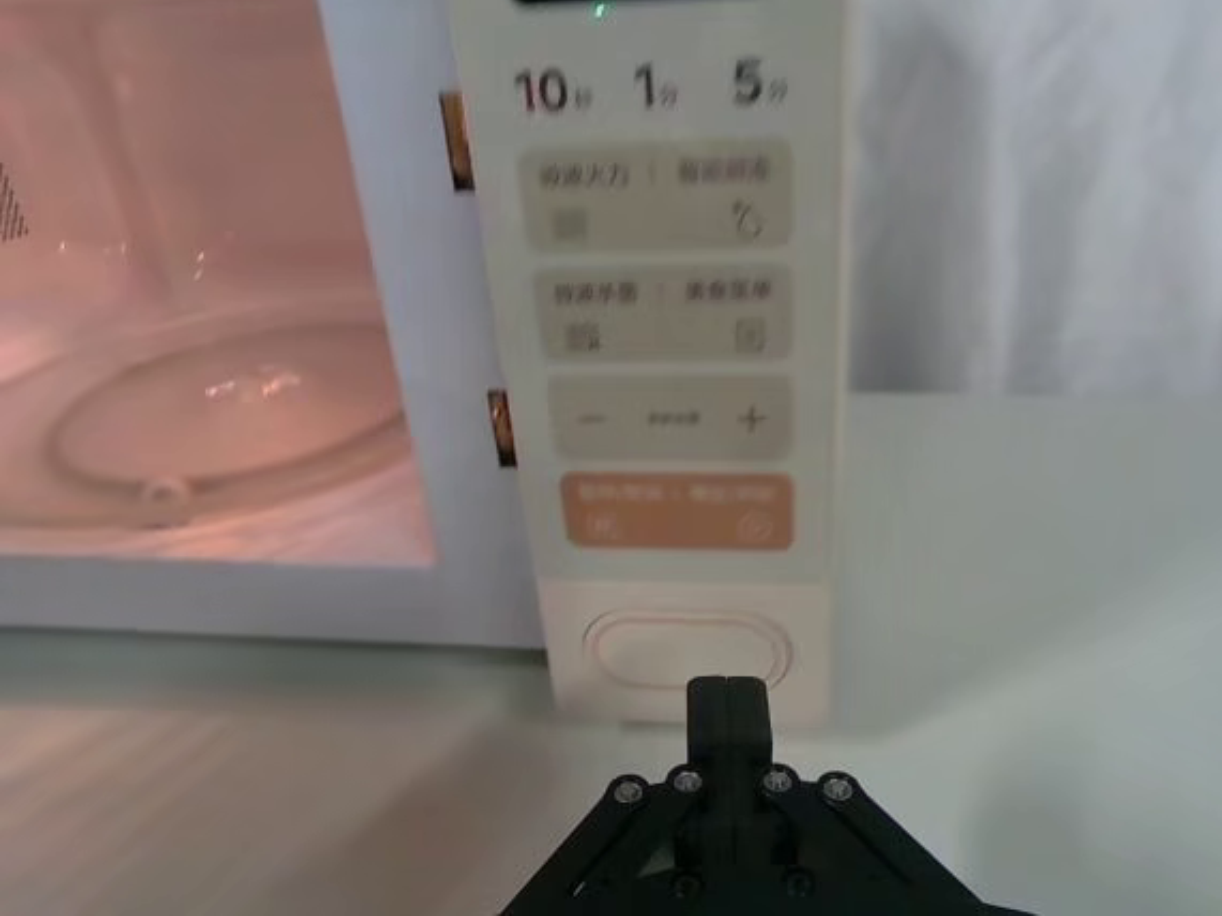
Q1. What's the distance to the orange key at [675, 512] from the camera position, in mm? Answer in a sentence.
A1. The orange key at [675, 512] lies at roughly 215 millimeters from the camera.

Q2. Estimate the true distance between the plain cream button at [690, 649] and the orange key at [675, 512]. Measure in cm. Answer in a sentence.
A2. distance from the plain cream button at [690, 649] to the orange key at [675, 512] is roughly 5 centimeters

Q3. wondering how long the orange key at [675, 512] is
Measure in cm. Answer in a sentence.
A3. The overall length of the orange key at [675, 512] works out to 6 centimeters.

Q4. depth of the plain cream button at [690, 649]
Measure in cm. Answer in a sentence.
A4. The camera sees the plain cream button at [690, 649] at a depth of 24 centimeters.

